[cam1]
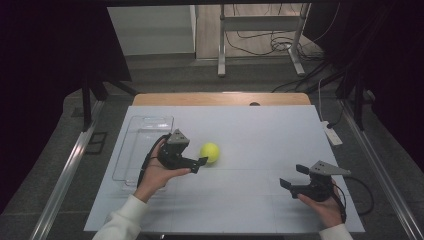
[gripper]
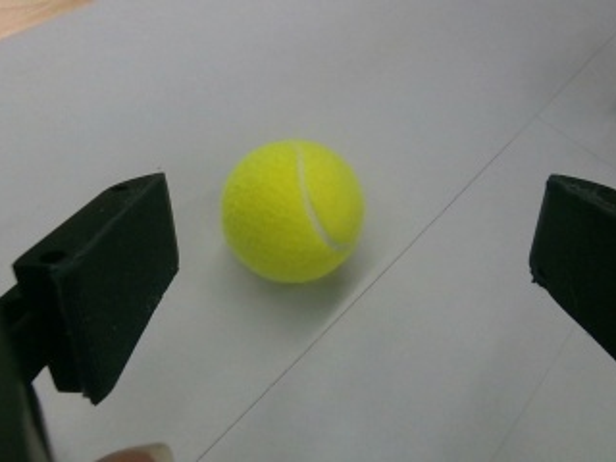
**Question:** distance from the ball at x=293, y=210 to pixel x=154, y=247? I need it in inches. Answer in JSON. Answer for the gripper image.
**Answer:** {"estimate_in": 3}

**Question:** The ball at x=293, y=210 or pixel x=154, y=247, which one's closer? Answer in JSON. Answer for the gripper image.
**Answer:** {"estimate": "pixel x=154, y=247"}

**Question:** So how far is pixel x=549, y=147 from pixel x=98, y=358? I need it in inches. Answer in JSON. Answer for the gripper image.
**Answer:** {"estimate_in": 12}

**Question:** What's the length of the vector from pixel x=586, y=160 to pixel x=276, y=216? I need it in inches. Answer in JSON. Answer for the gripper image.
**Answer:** {"estimate_in": 9}

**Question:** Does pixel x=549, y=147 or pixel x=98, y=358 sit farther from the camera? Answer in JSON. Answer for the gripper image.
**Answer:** {"estimate": "pixel x=549, y=147"}

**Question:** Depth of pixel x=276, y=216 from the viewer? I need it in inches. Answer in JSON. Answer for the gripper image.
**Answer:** {"estimate_in": 7}

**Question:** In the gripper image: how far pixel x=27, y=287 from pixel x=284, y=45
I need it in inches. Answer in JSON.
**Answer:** {"estimate_in": 11}

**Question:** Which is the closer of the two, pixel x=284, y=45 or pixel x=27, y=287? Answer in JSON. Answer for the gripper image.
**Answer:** {"estimate": "pixel x=27, y=287"}

